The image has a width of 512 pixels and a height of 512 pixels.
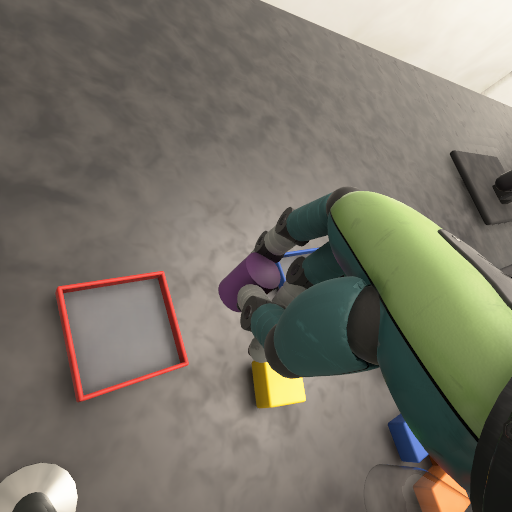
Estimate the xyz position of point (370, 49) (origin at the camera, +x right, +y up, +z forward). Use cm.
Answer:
(30.8, 55.6, 94.9)

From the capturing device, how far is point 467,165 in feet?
3.100

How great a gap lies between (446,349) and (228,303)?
0.145 metres

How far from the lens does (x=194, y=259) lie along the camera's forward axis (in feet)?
1.337

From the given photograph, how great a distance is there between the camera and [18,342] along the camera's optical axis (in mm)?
288

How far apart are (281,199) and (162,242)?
0.209m

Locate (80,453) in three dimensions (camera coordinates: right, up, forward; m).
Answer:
(-0.141, -0.159, 0.283)

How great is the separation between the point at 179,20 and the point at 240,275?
53.5cm

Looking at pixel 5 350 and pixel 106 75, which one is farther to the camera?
pixel 106 75

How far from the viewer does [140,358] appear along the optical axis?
329 millimetres

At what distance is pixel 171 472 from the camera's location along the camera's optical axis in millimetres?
314

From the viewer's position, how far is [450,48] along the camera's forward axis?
218.2cm

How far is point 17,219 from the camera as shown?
32.1 centimetres

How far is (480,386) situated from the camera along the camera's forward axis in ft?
0.217

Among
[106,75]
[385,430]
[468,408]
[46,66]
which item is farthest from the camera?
[385,430]

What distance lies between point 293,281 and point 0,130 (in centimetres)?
34.1

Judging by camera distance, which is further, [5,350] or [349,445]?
[349,445]

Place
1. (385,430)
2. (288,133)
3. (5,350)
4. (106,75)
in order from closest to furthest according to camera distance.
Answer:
(5,350)
(106,75)
(385,430)
(288,133)

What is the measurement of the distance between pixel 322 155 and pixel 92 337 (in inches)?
19.12

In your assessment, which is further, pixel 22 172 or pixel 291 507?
pixel 291 507

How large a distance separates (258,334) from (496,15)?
272.6 centimetres

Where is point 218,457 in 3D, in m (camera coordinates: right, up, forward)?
(-0.036, -0.195, 0.340)

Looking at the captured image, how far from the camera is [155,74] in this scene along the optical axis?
0.482 meters
